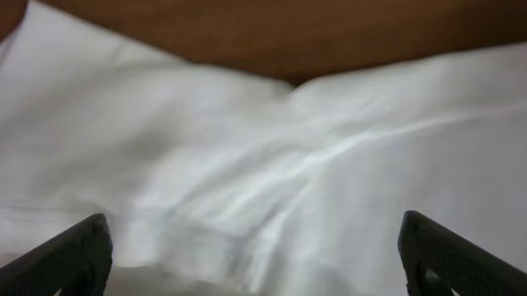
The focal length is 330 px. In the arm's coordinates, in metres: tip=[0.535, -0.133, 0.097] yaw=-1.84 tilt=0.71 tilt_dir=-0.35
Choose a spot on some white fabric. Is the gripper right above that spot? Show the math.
White fabric: pixel (253, 179)
Spot straight below the gripper: (244, 214)
Offset right in the picture ≈ 0.005 m
Offset up in the picture ≈ 0.021 m
Picture right, in the arm's axes = (cos(yaw), sin(yaw)) = (cos(-1.84), sin(-1.84)) = (-0.266, -0.964)
Picture up, in the arm's axes = (-sin(yaw), cos(yaw)) = (0.964, -0.266)
Move = offset right × picture right + offset up × picture up = 0.005 × (-0.266, -0.964) + 0.021 × (0.964, -0.266) = (0.019, -0.010) m
New position = tip + move = (0.535, -0.133) + (0.019, -0.010) = (0.554, -0.143) m
Distance to move = √(0.019² + (-0.010)²) = 0.021 m
Lined up (within 0.02 m)? 0.021 ≥ 0.02, so no
